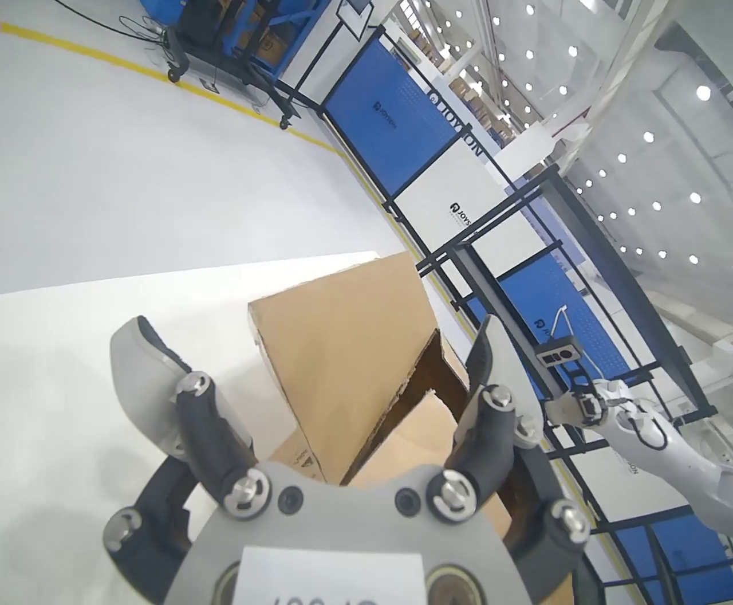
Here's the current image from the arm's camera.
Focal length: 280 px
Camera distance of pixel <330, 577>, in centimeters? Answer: 4.4
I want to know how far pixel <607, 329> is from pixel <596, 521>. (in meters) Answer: 1.964
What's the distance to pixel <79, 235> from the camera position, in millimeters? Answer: 825
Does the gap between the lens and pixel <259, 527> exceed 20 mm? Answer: yes
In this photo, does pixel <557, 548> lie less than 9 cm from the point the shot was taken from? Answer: yes
